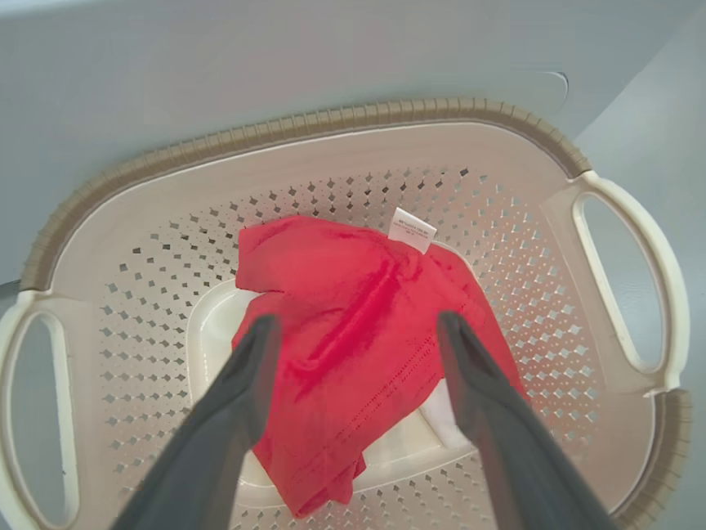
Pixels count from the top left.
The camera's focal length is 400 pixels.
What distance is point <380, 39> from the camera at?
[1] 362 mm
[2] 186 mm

[2]

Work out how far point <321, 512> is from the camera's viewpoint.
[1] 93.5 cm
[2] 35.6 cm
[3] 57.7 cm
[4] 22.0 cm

[4]

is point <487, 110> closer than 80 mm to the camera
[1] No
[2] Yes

[1]

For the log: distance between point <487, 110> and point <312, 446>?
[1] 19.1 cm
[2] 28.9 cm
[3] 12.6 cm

[1]

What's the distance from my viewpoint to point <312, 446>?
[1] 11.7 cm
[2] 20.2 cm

[2]

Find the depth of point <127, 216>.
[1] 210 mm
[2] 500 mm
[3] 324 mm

[1]

